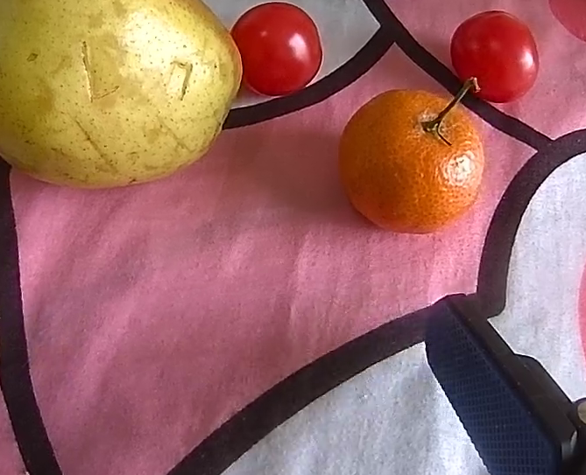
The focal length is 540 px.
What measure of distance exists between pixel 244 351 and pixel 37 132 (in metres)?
0.071

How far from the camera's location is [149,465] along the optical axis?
0.376 ft

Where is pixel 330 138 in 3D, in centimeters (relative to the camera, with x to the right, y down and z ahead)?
(1.2, -3.0, 16.2)

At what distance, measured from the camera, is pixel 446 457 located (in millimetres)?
119

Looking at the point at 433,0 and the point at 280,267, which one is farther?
the point at 433,0

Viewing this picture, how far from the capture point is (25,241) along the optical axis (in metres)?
0.139

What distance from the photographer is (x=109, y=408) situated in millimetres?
120

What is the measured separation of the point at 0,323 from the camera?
0.127 metres

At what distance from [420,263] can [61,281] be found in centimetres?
9.6

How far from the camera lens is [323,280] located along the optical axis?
140 mm

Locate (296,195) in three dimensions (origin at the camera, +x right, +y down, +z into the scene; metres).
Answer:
(0.001, -0.012, 0.152)

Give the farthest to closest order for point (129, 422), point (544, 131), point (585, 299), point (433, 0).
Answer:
point (433, 0)
point (544, 131)
point (585, 299)
point (129, 422)

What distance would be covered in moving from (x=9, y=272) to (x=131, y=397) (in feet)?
0.164

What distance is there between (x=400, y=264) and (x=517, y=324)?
37 mm

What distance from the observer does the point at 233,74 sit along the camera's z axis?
0.428ft

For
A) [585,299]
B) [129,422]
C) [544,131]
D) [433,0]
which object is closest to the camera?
[129,422]

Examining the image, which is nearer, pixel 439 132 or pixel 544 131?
pixel 439 132

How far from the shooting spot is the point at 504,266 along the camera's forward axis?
144 mm

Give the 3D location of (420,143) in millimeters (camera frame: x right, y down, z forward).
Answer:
(31, -22, 125)

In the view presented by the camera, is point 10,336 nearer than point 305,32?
Yes

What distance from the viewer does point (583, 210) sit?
154 mm

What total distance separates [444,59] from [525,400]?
5.38 inches

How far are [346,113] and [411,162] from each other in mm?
49
